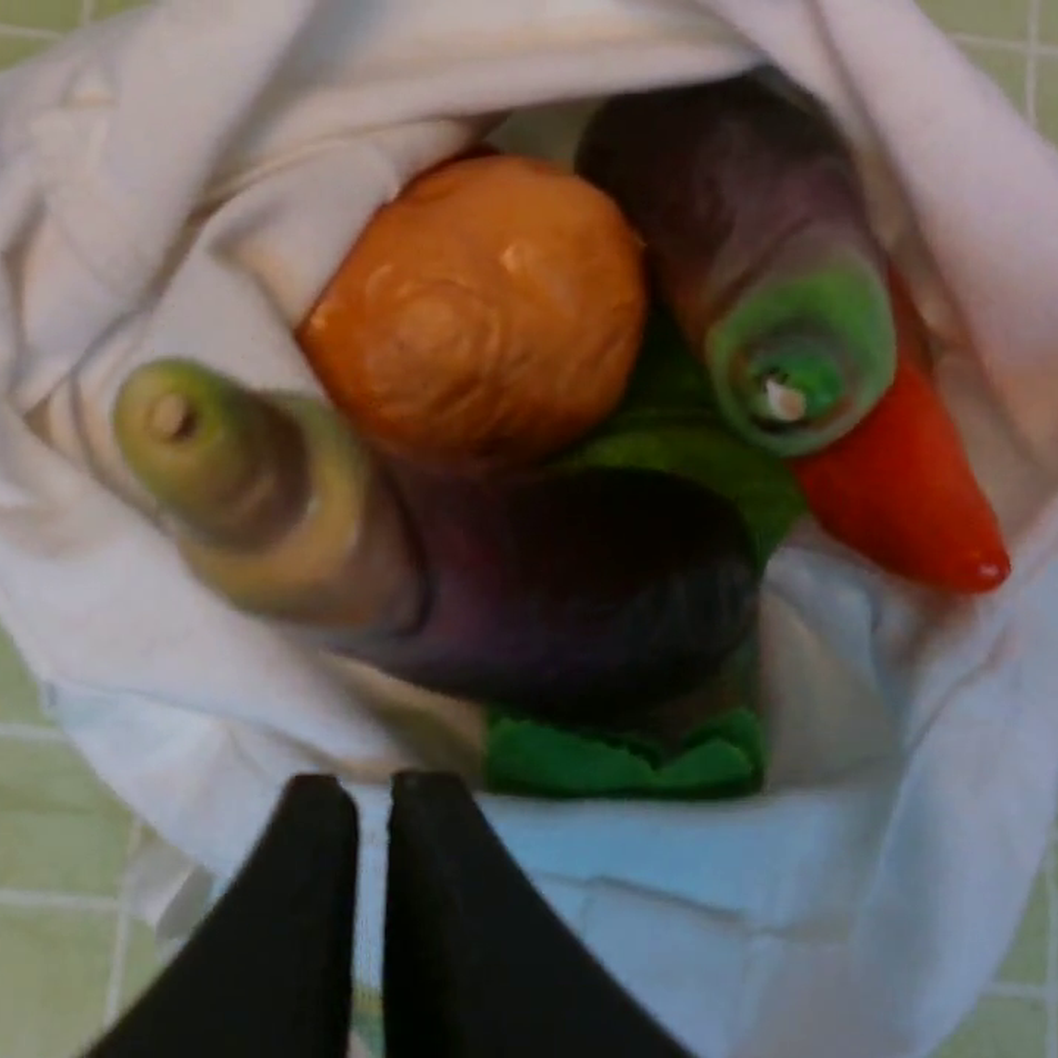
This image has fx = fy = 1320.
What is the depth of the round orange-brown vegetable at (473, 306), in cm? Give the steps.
True size ≈ 5.8 cm
Edge pixels: (361, 233), (617, 401)
Size in pixels = √((617 - 361)² + (401 - 233)²) = 306 px
Distance from the camera = focal length × true size / size in pixels = 1320 × 5.8 / 306 = 25.0 cm
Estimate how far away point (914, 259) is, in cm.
23.7
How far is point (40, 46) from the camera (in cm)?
41.0
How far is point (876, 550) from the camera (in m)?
0.22
